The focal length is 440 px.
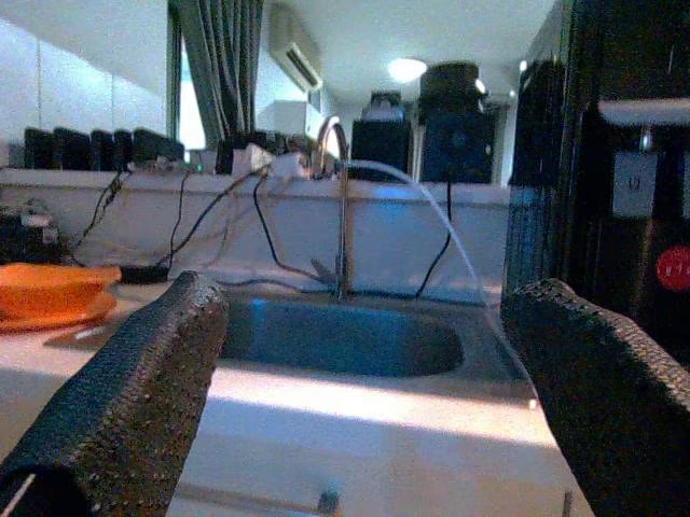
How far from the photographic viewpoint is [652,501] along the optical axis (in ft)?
0.207

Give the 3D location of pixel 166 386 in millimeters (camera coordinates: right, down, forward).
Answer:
(-29, 21, 71)

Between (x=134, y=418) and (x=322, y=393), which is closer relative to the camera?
(x=134, y=418)

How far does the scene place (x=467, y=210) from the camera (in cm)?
82.5

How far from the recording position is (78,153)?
1.069 m

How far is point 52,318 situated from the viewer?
57.6 cm

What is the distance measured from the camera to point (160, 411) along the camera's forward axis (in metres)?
0.069

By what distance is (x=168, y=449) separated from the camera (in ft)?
0.230

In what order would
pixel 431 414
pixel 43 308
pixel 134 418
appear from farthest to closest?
1. pixel 43 308
2. pixel 431 414
3. pixel 134 418

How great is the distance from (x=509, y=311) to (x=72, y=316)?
0.642 meters

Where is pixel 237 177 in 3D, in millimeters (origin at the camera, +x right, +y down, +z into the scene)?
(-222, -161, 917)

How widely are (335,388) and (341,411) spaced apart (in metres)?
0.039

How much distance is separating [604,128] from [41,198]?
1143mm

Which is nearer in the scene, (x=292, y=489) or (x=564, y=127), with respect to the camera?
(x=292, y=489)

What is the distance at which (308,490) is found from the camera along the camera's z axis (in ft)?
1.298

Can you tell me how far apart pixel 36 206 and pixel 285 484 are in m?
0.966

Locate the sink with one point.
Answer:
[345, 337]

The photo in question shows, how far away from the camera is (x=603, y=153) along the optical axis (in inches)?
18.52
